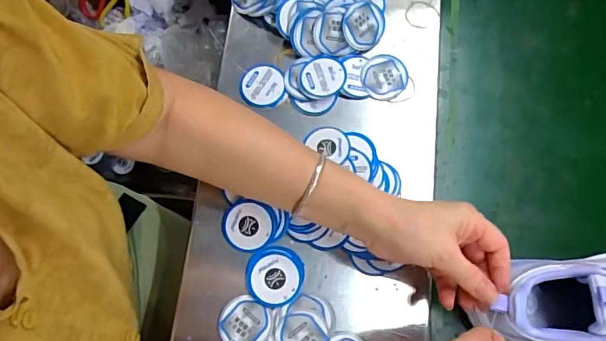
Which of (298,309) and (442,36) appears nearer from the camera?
(298,309)

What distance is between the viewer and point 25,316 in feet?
1.03

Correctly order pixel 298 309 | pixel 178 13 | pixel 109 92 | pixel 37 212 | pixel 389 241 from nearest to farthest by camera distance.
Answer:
pixel 37 212
pixel 109 92
pixel 389 241
pixel 298 309
pixel 178 13

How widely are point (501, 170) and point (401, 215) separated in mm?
191

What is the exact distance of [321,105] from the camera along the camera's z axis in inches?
19.03

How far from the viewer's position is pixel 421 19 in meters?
0.52

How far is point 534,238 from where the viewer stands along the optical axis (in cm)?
48.4

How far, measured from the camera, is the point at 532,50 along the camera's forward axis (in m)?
0.54

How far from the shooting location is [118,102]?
32.5 cm

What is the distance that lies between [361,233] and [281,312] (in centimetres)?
11.1

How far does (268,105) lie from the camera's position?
1.592 feet

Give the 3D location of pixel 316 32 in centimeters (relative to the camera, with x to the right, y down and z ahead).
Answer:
(1.4, -14.5, 48.9)

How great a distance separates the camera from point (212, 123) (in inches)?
14.87

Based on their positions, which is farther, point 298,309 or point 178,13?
point 178,13

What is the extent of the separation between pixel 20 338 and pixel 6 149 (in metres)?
0.13

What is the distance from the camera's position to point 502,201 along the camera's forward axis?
49.2 cm

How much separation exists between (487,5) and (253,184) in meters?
0.37

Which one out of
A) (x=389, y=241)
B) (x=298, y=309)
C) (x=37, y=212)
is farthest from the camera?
(x=298, y=309)

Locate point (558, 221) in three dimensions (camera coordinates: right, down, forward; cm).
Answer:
(26.9, 5.4, 49.0)

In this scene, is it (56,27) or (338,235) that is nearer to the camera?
(56,27)

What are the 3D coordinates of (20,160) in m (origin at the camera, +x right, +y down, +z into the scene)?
(-0.172, -0.006, 0.283)

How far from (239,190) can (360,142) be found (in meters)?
0.14
